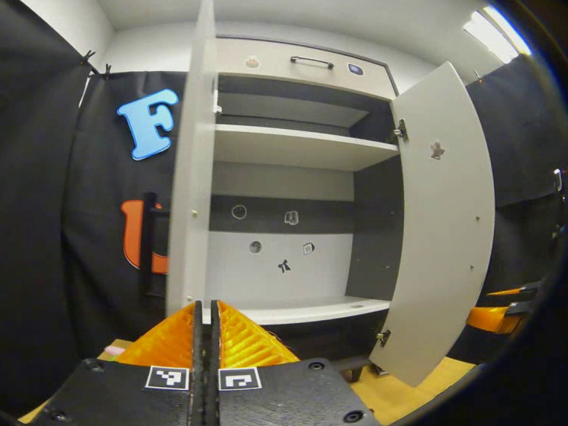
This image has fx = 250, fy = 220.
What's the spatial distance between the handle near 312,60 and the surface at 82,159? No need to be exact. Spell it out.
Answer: thirty-four inches
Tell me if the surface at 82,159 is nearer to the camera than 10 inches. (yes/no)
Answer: no
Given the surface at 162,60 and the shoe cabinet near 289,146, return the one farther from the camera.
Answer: the surface at 162,60
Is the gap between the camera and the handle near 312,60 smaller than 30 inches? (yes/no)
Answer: yes
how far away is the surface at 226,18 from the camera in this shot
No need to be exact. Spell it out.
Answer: fifty-four inches
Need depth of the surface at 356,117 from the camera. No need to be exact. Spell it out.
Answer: twenty-eight inches
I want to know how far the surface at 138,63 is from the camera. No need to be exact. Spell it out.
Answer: forty-seven inches
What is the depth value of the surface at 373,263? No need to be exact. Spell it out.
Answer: twenty-seven inches
